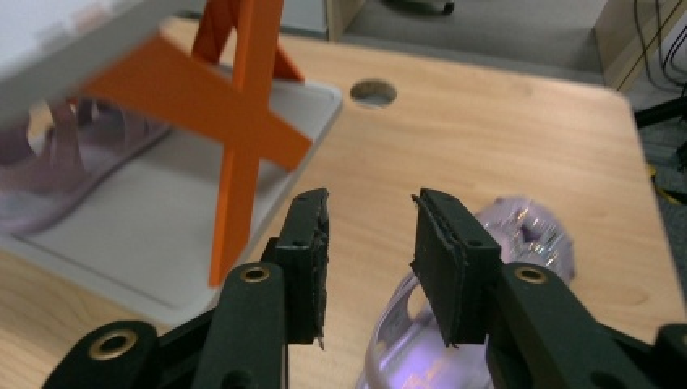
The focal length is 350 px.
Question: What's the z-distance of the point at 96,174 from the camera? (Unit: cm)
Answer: Approximately 27.6 cm

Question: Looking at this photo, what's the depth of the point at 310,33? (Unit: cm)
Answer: Approximately 155.2 cm

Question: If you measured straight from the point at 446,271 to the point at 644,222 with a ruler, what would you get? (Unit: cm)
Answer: Approximately 27.7 cm

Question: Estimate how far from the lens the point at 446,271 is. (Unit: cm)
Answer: Approximately 7.7 cm

